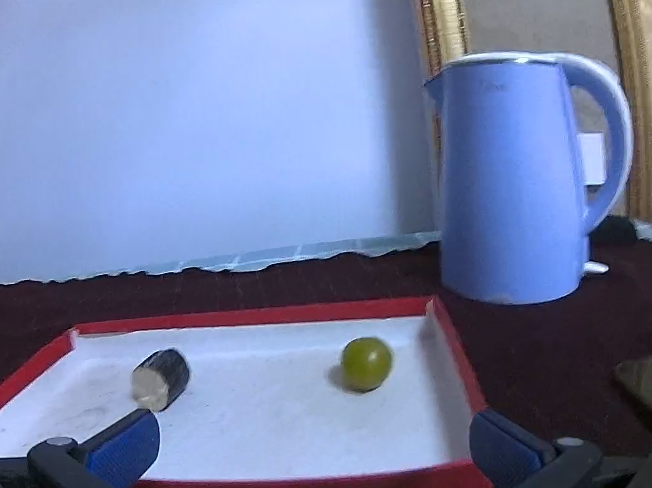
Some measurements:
If a vertical crop line were drawn between the blue kettle and the lime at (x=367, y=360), which side, left or right, should you keep to retain the lime?
left
To crop away whatever lies beyond the lime, on the side opposite the blue kettle, which edge of the image would you trim, right or left?
left
